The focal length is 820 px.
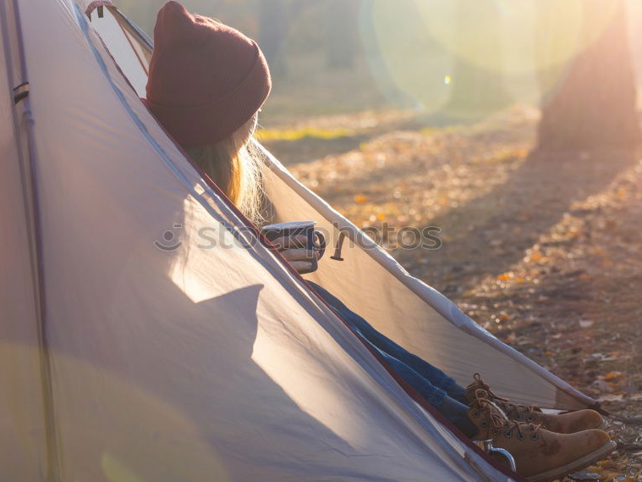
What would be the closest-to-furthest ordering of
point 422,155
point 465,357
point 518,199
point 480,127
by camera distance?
point 465,357 < point 518,199 < point 422,155 < point 480,127

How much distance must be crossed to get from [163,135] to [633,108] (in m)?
8.69

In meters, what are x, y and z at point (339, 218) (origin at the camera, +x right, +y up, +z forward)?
(0.09, 0.11, 3.79)

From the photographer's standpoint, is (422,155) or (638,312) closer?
(638,312)

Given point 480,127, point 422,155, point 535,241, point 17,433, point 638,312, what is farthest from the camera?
point 480,127

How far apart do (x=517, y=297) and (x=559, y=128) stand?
5.39 m

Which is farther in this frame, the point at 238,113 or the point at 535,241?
the point at 535,241

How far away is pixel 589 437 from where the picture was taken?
3.22 m

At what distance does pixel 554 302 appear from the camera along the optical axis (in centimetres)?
542

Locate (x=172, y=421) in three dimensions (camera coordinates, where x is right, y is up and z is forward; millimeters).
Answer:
(-492, -599, 2724)

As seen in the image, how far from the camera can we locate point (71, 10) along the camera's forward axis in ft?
9.64

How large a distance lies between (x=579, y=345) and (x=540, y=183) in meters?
4.56

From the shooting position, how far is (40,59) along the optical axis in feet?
9.18

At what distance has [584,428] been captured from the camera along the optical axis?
136 inches

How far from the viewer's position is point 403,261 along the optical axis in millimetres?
6717

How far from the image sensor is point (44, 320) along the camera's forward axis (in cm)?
269

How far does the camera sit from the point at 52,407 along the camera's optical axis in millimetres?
2699

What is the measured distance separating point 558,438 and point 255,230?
1411 millimetres

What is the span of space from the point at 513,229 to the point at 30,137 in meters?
5.27

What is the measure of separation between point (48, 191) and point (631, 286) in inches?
163

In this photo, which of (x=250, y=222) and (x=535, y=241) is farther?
(x=535, y=241)

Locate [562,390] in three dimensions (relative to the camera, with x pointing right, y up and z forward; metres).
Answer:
(1.08, -0.67, 3.72)

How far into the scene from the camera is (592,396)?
407 centimetres
